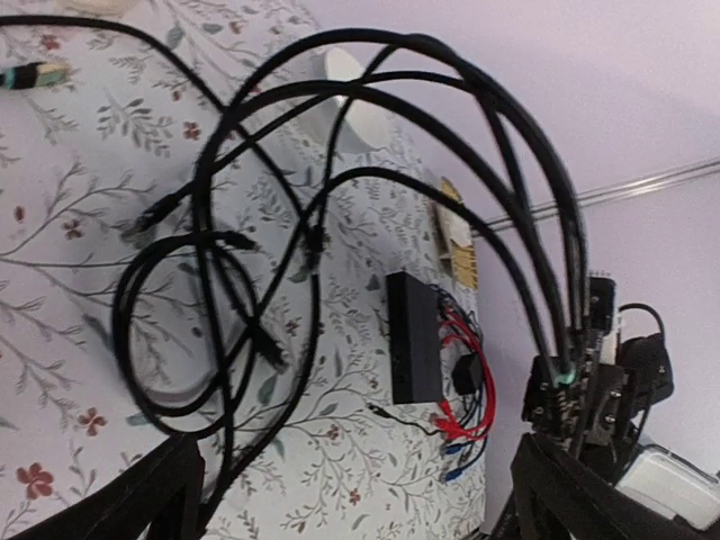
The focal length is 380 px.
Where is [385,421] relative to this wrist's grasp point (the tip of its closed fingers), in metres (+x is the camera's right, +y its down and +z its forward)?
(0.031, 0.121, 0.305)

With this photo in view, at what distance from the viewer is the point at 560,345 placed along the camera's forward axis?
0.160 meters

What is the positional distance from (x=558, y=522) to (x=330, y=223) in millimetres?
349

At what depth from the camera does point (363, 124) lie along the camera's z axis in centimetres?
39.7

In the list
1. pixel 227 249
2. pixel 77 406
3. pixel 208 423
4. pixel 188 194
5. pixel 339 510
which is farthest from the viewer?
pixel 339 510

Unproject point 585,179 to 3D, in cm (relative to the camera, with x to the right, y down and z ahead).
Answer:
(53.5, -19.9, 77.4)

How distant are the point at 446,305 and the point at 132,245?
1.640ft

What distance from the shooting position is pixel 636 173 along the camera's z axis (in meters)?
0.731

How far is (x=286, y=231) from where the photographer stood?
0.332 metres

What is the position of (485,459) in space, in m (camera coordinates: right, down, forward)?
(0.277, 0.420, 0.723)

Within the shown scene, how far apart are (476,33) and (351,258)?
395 millimetres

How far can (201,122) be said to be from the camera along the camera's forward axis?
0.884ft

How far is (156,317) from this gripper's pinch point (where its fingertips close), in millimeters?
167

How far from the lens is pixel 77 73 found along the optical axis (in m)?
0.179

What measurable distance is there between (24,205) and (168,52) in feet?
0.561

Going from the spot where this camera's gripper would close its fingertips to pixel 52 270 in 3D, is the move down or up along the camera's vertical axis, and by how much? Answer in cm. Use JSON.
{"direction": "up", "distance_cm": 4.9}

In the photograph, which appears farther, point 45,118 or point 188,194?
point 188,194

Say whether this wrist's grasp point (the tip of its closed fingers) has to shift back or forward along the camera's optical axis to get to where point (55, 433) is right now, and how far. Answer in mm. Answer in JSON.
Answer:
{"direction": "forward", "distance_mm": 43}

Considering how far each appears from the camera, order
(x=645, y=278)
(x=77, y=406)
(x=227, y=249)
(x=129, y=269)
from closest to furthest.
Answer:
(x=77, y=406) → (x=129, y=269) → (x=227, y=249) → (x=645, y=278)

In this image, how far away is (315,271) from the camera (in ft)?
1.150

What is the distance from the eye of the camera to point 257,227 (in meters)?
0.302

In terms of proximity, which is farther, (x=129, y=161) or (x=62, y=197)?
(x=129, y=161)

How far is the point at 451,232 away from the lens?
67.2cm

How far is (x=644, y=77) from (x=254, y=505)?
2.677ft

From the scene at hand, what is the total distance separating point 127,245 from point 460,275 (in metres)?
0.590

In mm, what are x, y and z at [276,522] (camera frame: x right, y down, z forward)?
(-60, 192, 237)

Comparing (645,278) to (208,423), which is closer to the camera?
(208,423)
